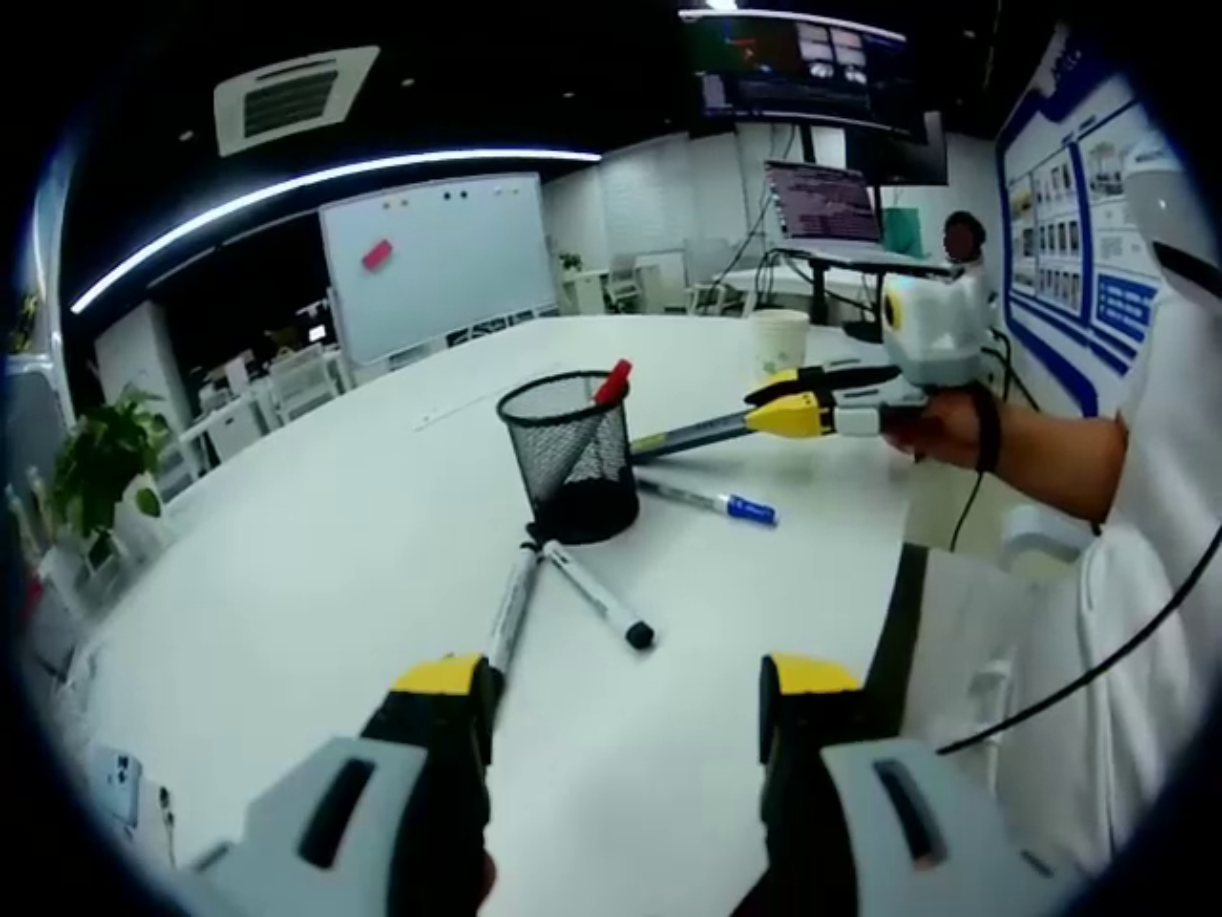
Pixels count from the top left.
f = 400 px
- How big is the pen holder @ (569, 440) along its longest side?
- Looks like 4.9 inches.
- How wide does the pen holder @ (569, 440) measure?
- 2.9 inches
- How far away does the paper cup @ (778, 325) sit from the point where this was shot?
- It's about 16.0 inches away.
- Which of these is closer to the viewer: the blue-capped pen @ (728, 505) or the pen holder @ (569, 440)?
- I'd say the pen holder.
- Distance between the pen holder @ (569, 440) and the paper cup @ (778, 325) please
- The distance is about 11.8 inches.
